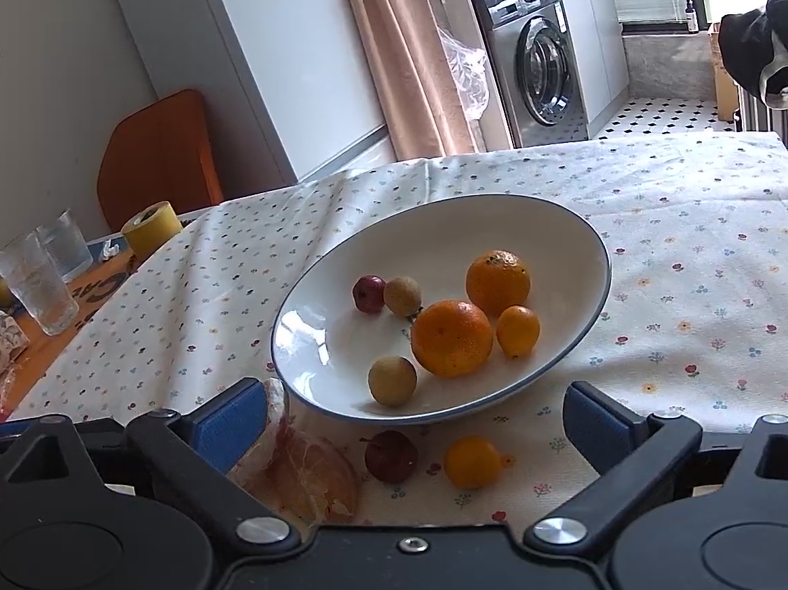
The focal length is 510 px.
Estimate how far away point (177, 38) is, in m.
1.10
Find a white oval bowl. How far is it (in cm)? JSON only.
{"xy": [453, 229], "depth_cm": 37.6}
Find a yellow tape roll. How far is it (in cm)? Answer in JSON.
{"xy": [152, 226], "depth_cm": 61.1}
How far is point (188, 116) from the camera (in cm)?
114.3
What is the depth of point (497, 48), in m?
1.63
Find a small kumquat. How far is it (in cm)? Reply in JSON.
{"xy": [473, 462], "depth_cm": 21.5}
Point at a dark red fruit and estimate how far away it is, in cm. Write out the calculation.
Pixel: (390, 455)
Endpoints: (371, 438), (410, 477)
Size in the image = sqrt((410 - 371)^2 + (477 - 438)^2) = 55 px
True size: about 2.7 cm
Distance from the camera = focal length * true size / size in the image = 510 * 2.7 / 55 = 25.0 cm
